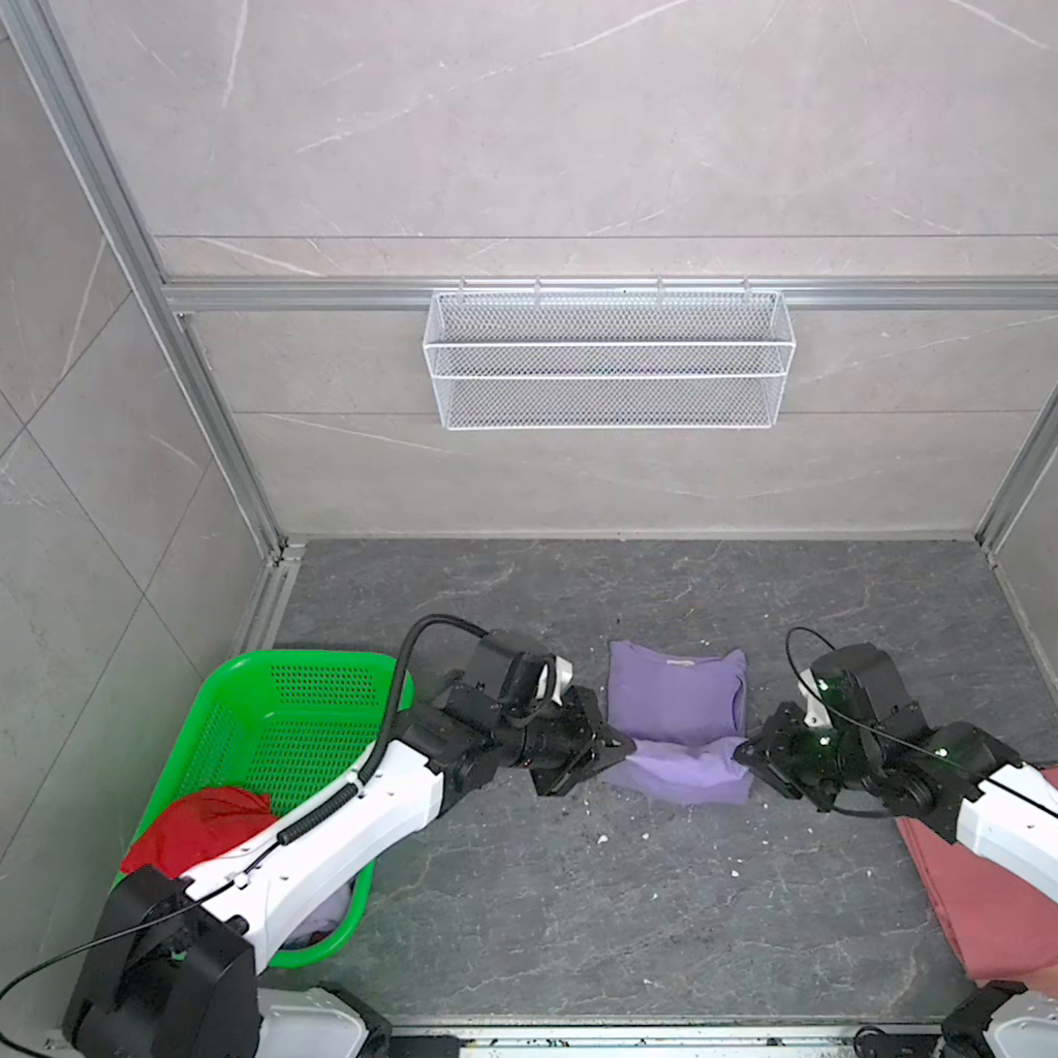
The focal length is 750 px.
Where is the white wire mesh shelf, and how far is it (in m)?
(742, 362), 0.903 m
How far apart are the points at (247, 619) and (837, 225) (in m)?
1.005
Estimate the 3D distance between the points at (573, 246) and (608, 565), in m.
0.478
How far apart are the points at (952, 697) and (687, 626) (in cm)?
37.8
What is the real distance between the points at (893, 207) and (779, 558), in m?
0.513
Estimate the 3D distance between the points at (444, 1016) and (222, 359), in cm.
86.6
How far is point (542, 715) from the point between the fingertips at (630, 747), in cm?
13.1
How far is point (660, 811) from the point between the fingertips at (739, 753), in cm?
17.2
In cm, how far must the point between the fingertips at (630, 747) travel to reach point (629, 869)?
18.8
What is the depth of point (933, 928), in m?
0.843
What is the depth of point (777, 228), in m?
0.885
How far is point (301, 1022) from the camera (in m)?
0.556
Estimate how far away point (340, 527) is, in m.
1.255
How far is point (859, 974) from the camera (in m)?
0.818
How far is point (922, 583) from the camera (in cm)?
117.8
